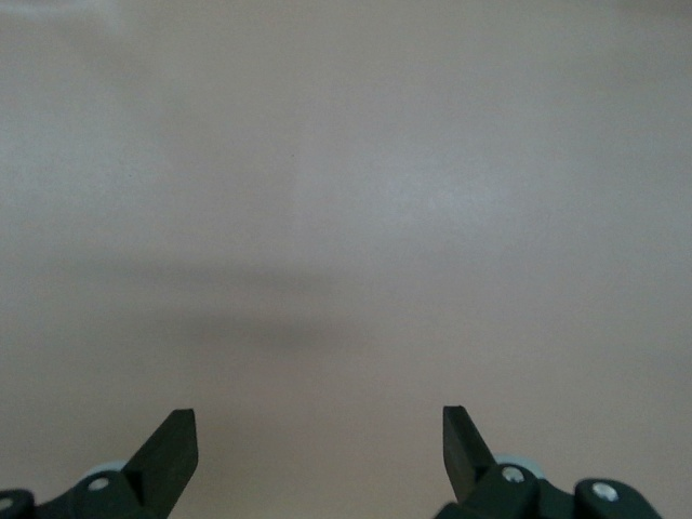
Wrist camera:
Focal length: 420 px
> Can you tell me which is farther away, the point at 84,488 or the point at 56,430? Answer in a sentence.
Depth comparison of the point at 84,488 and the point at 56,430: the farther is the point at 56,430.
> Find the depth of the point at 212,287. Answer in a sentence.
From the lens, the point at 212,287 is about 63.2 cm away.
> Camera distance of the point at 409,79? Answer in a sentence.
The camera sees the point at 409,79 at a depth of 59.7 cm.
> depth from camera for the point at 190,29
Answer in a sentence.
The z-distance from the camera to the point at 190,29 is 60.1 cm.
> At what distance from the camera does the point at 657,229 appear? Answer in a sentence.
The scene depth at the point at 657,229 is 60.2 cm.
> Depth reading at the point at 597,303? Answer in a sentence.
The estimated depth of the point at 597,303 from the camera is 61.5 cm.
